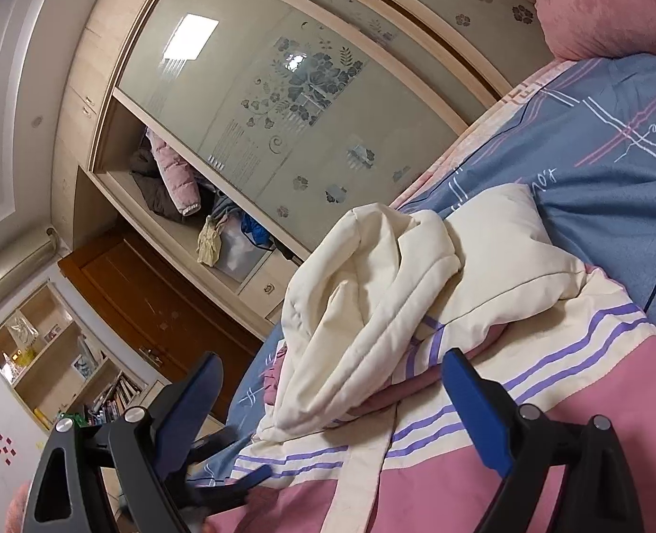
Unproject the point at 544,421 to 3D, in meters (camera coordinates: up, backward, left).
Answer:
(-0.046, -0.060, -0.065)

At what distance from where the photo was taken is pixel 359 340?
0.765 feet

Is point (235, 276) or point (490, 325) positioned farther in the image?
point (235, 276)

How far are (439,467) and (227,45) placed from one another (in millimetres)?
1267

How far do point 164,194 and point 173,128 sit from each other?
0.43 metres

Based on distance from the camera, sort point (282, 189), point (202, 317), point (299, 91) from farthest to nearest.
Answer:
point (202, 317), point (282, 189), point (299, 91)

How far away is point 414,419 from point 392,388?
4.0cm

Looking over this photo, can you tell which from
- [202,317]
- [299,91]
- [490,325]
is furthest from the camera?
[202,317]

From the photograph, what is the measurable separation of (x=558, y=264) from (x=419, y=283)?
11.5 centimetres

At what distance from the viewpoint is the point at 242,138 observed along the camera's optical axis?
1.02 meters

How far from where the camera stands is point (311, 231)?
1153 millimetres

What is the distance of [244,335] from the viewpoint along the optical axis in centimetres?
241.4

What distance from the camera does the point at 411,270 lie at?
24.1 centimetres

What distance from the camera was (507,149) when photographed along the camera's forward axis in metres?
0.43

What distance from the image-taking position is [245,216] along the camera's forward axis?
1.24 meters

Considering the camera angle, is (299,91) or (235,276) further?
(235,276)

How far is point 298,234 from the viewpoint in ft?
3.85

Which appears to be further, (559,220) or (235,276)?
(235,276)

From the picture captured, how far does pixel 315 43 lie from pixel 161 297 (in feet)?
6.76

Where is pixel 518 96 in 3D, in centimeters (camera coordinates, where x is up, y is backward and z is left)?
(46.4, -56.3, -50.8)

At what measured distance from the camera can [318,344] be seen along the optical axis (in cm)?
25.6

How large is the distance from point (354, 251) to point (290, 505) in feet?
0.92

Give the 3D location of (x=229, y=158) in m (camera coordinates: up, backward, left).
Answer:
(0.434, -1.073, 0.398)
